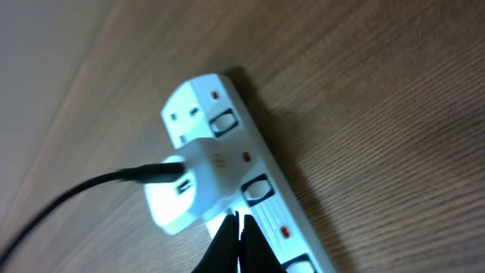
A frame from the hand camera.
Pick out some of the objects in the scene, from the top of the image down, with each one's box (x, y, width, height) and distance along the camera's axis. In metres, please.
- white power strip: [146, 74, 190, 199]; 0.190 m
- black cable: [0, 163, 185, 109]; 0.140 m

